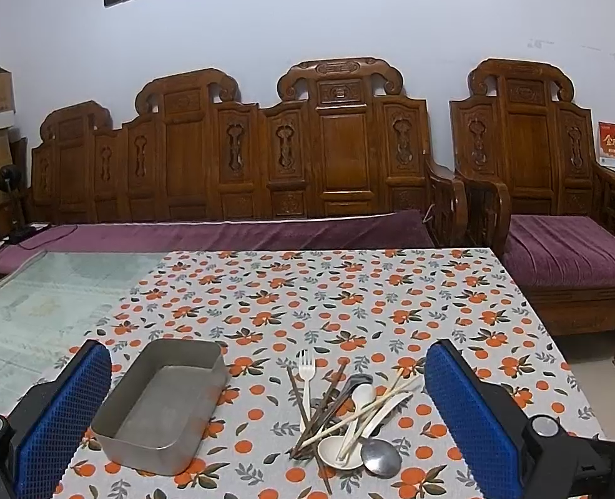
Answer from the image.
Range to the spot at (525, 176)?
142.7 cm

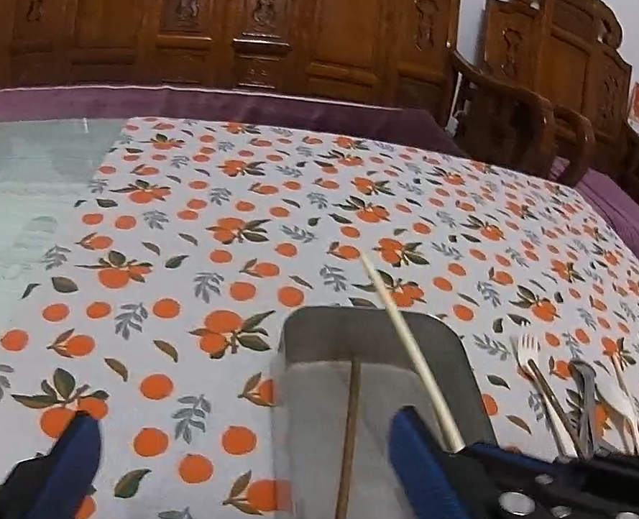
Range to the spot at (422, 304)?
39.2 cm

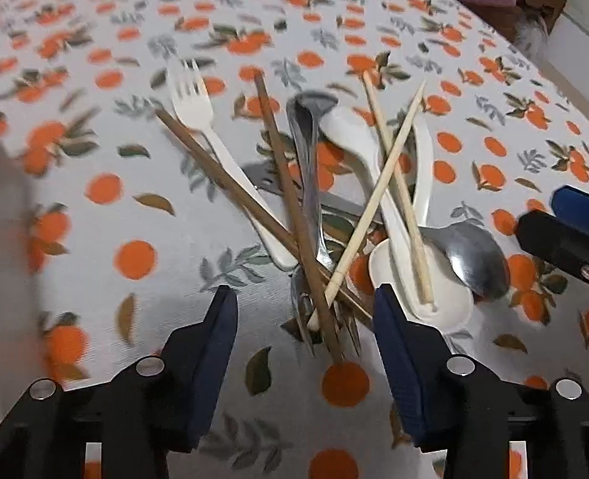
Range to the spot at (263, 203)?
19.9 cm

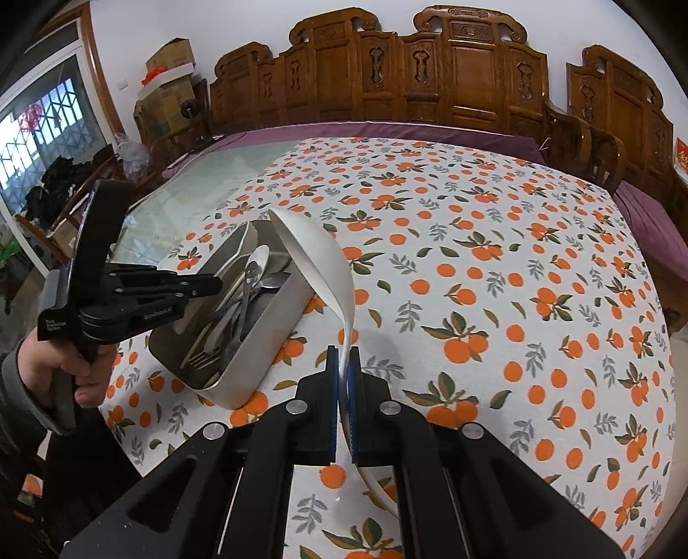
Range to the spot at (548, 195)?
36.2 cm

